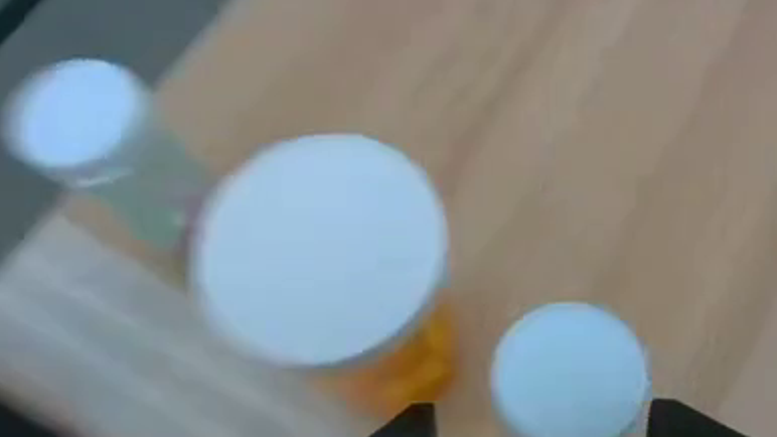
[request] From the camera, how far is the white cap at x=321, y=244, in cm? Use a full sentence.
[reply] In this image, the depth of the white cap at x=321, y=244 is roughly 11cm.
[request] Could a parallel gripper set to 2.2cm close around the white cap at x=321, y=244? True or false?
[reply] false
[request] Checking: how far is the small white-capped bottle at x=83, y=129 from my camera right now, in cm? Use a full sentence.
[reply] From the lens, the small white-capped bottle at x=83, y=129 is about 13cm away.
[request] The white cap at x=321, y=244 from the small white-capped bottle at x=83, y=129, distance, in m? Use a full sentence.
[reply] A straight line from the white cap at x=321, y=244 to the small white-capped bottle at x=83, y=129 would be 0.06m long.
